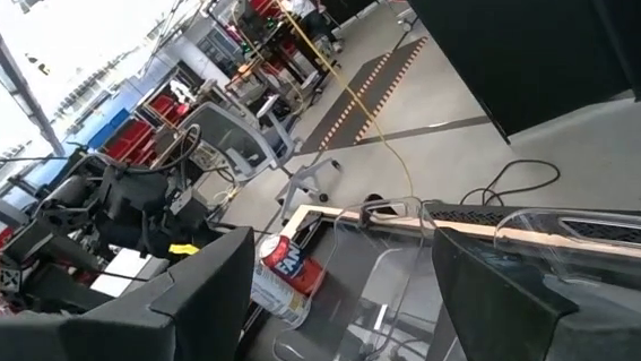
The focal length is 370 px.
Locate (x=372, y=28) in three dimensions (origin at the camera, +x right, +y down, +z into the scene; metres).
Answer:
(0.746, -2.190, 5.326)

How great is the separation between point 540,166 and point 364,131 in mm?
1715

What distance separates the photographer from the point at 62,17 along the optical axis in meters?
3.515

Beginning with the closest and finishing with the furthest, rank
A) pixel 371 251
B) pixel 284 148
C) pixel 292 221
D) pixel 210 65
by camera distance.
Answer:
pixel 371 251
pixel 292 221
pixel 284 148
pixel 210 65

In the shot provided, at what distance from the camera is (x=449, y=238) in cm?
9.8

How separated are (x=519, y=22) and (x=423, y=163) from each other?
0.978m

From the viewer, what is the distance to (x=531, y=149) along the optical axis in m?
1.753

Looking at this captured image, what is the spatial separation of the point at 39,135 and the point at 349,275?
15.442 ft

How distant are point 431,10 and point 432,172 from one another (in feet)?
3.065

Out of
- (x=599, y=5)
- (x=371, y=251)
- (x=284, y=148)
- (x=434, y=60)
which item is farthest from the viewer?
(x=434, y=60)

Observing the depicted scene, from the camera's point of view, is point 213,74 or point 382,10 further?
point 382,10

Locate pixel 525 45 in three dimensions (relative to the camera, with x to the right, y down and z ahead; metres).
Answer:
(0.861, -0.567, 1.564)

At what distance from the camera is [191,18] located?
4548 mm

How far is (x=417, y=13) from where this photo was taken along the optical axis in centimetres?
156.6

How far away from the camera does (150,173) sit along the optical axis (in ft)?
1.604

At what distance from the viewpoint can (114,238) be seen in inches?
19.43

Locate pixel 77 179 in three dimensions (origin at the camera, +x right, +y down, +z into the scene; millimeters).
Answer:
(-342, -2, 502)

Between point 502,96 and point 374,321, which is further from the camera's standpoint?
point 502,96

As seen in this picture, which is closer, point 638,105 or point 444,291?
point 444,291

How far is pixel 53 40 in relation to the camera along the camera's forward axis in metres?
3.570

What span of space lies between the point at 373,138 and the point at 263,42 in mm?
2494

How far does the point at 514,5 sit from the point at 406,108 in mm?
1548

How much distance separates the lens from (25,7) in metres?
3.114
